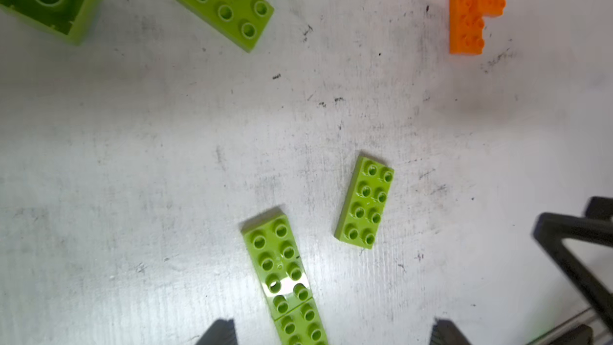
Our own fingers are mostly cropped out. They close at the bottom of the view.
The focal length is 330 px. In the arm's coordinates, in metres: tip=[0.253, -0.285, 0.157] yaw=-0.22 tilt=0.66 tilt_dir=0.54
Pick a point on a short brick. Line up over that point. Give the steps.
Short brick: pixel (365, 202)
Where the gripper would land: (230, 225)
Error right in the image ≈ 0.099 m
Error up in the image ≈ 0.007 m
Image right, in the arm's axes = (cos(yaw), sin(yaw)) = (cos(-0.22), sin(-0.22)) = (0.976, -0.218)
Image up, in the arm's axes = (-sin(yaw), cos(yaw)) = (0.218, 0.976)
Move = error right · image right + error up · image up = 0.099 · (0.976, -0.218) + 0.007 · (0.218, 0.976) = (0.098, -0.015) m
Target = tip + move = (0.253, -0.285) + (0.098, -0.015) = (0.351, -0.300) m
Length of the move = √(0.098² + (-0.015)²) = 0.099 m
Lined up before moving (within 0.02 m)? 0.099 ≥ 0.02, so no
